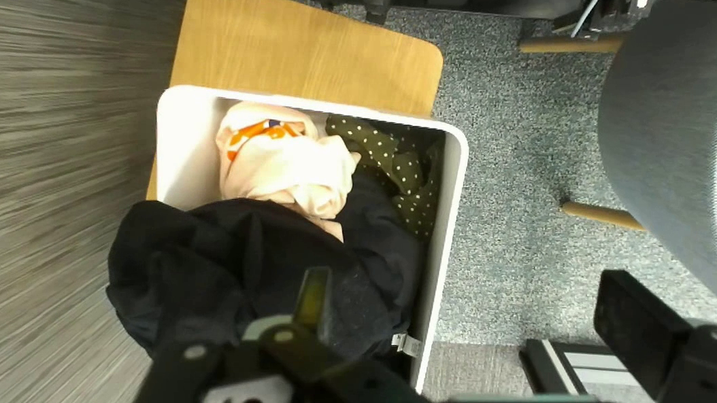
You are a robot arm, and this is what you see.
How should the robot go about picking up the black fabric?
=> Pinch a loose fold of it and lift slowly so that it doesn't drag the other fabrics along.
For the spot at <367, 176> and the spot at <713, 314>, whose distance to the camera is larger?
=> the spot at <713, 314>
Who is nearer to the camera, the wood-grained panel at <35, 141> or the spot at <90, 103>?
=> the wood-grained panel at <35, 141>
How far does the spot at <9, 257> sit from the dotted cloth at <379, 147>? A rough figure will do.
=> 443 mm
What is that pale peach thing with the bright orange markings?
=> It's a crumpled piece of fabric, possibly a garment with a printed design.
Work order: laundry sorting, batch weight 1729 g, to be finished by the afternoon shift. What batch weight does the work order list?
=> 1729 g
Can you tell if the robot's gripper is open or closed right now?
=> I can't tell for sure, because the gripper is dark and only partly visible at the bottom edge of the photo.
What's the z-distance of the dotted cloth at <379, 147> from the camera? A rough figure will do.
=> 551 mm
